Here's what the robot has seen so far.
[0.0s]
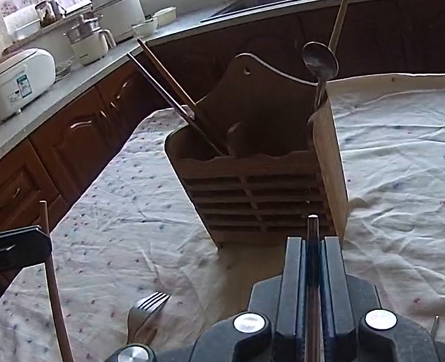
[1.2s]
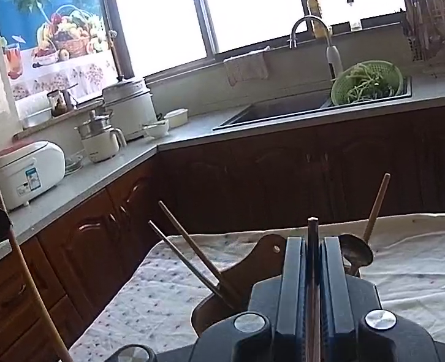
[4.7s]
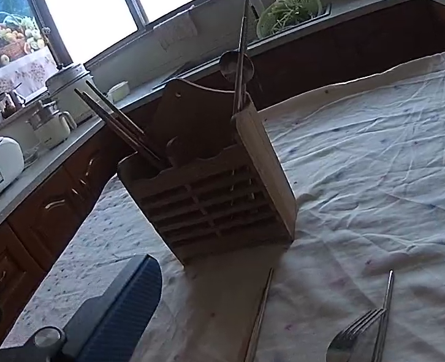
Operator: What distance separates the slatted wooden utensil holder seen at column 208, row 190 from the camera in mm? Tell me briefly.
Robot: Somewhere near 372 mm.
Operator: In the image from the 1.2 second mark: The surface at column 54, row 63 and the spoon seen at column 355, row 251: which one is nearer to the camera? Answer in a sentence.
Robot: That's the spoon seen at column 355, row 251.
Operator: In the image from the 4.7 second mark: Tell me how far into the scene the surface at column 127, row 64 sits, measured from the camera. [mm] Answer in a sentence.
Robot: The camera is 2155 mm from the surface at column 127, row 64.
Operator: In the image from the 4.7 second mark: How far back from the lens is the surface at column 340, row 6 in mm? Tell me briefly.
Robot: 1332 mm or so.
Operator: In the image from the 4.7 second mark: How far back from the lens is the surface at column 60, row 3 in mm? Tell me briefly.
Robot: 2255 mm from the camera.
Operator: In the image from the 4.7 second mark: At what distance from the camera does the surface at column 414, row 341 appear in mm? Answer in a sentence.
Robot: It's 212 mm away.
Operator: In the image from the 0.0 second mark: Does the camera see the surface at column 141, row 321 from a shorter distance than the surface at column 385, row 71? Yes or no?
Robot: Yes.
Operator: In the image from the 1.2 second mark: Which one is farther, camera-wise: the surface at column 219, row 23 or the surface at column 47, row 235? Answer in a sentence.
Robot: The surface at column 219, row 23 is the farther one.
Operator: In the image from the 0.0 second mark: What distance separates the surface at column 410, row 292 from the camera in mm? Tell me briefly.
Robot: Approximately 280 mm.
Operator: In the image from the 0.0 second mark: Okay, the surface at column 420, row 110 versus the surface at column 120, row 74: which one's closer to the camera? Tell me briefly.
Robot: The surface at column 420, row 110, I think.
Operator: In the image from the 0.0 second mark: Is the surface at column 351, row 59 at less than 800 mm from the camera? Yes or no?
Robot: No.
